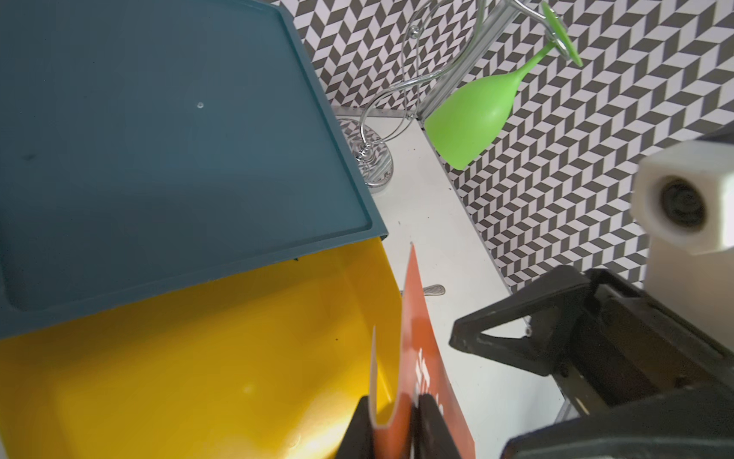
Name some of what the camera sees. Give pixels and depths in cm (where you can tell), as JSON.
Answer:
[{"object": "postcards", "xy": [417, 349]}, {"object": "drawer floor", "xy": [168, 363], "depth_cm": 18.0}]

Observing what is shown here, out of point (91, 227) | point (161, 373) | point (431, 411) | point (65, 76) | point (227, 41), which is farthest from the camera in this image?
point (227, 41)

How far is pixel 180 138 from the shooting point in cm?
16.8

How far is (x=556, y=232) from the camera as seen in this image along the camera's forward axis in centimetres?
62.5

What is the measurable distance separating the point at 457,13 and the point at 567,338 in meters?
0.61

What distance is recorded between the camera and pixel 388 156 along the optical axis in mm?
591

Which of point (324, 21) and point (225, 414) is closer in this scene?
point (225, 414)

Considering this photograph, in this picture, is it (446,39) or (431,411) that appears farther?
(446,39)

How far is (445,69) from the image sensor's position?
1.550 feet

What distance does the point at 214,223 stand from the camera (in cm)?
15.7

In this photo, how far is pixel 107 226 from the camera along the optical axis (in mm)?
133

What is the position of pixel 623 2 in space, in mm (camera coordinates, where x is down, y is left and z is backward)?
(-357, -429, -471)

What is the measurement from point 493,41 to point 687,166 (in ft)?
2.18

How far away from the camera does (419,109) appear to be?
76.7 centimetres

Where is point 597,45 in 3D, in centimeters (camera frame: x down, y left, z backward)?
(-31.0, -41.3, -50.6)

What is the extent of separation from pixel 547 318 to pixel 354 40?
1.671ft

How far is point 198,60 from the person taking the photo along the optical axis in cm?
19.6

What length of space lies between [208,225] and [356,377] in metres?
0.16
